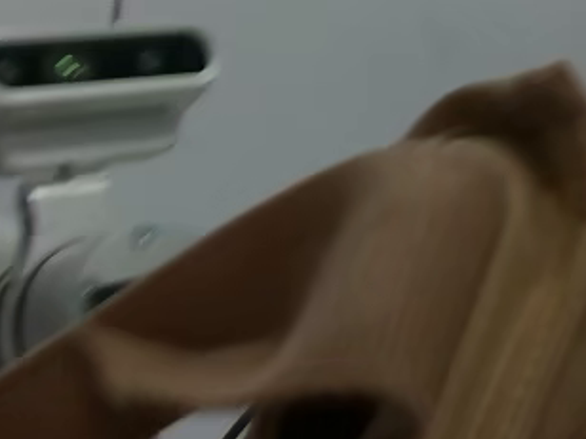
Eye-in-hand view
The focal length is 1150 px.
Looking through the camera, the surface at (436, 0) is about 83.9 centimeters away.
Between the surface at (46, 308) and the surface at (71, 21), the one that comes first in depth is the surface at (46, 308).
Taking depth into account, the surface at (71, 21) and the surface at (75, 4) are 1.2 centimeters apart.
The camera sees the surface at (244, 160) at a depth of 81.9 centimeters.
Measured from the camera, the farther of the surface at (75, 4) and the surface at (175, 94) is the surface at (75, 4).
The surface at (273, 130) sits 82.2 centimeters from the camera.
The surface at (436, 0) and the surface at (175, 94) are 51.3 centimeters apart.
